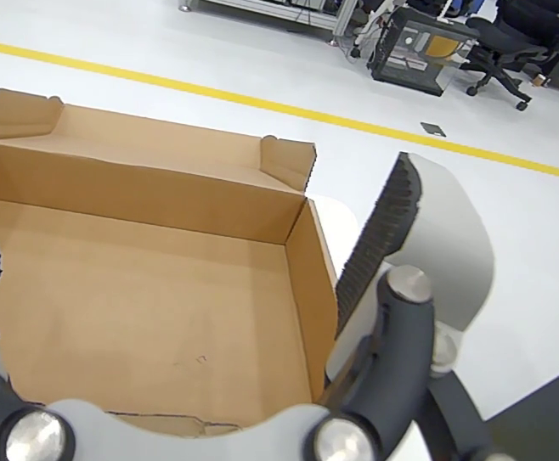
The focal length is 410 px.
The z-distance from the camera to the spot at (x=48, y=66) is 1.687 m.
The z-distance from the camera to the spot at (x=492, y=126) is 2.756 m.
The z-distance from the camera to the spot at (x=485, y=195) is 2.146 m.
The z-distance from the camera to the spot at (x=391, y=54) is 2.589 m.
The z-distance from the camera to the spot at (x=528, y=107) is 3.243 m.
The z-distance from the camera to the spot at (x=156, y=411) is 0.291 m.
